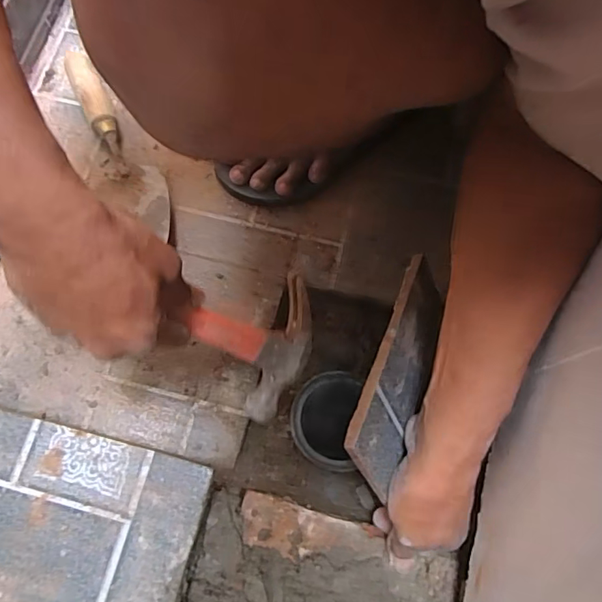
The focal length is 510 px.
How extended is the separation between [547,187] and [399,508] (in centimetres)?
23.6

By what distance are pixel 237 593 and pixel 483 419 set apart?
24.5 centimetres

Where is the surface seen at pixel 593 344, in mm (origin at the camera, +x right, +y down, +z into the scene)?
(161, 24, 279)

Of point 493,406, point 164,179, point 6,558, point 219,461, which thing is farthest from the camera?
point 164,179

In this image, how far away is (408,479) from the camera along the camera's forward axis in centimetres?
35.7

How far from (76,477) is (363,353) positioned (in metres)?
0.289

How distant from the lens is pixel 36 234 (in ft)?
0.937

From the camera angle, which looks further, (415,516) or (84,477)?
(84,477)

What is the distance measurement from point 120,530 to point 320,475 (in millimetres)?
192

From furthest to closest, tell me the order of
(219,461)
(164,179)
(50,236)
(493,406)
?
(164,179), (219,461), (493,406), (50,236)

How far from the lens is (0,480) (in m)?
0.413

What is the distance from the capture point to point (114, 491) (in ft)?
1.354

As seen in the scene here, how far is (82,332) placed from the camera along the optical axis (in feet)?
1.073

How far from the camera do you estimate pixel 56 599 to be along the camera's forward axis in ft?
1.282

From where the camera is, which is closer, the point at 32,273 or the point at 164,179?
the point at 32,273

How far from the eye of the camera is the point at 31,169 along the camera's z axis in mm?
275

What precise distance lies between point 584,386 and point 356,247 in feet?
1.029

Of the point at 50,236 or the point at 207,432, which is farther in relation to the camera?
the point at 207,432

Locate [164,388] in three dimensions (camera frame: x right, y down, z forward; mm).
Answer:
(-140, 90, 517)

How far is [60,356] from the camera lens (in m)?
0.524

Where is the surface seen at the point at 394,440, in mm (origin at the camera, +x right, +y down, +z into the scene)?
(72, 107, 388)

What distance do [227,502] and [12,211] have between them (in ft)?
0.958

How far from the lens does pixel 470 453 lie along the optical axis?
0.340 meters
